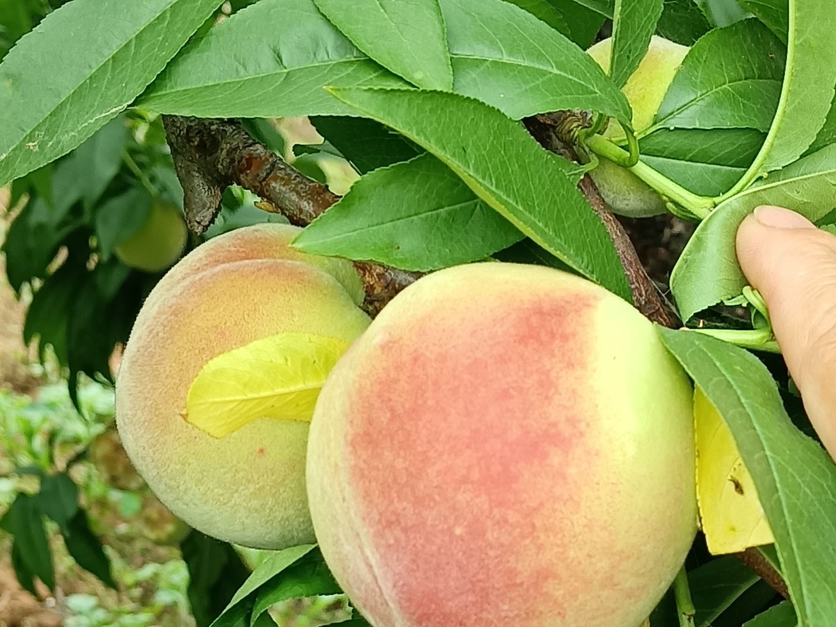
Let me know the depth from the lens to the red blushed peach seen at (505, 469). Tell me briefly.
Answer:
Depth: 0.329 m.
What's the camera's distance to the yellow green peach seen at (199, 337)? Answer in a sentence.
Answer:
I'd estimate 0.395 m.
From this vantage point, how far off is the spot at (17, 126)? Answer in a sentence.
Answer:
Its depth is about 0.330 m.
